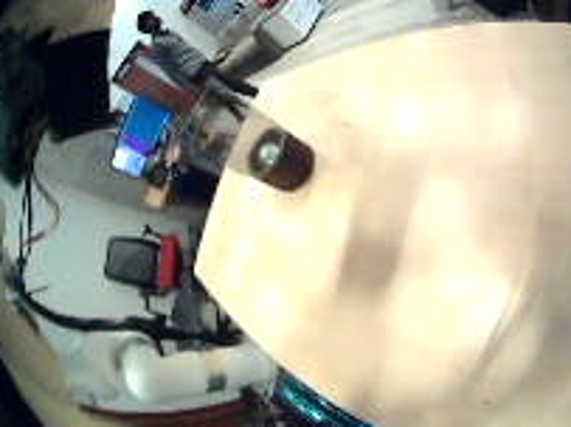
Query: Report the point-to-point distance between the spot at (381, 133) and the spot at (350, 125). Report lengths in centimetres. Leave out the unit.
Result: 8.0
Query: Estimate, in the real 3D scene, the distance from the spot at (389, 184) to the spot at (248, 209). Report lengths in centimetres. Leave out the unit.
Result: 37.5
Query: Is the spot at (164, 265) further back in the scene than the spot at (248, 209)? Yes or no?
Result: Yes
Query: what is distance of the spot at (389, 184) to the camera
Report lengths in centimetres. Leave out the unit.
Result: 29.6
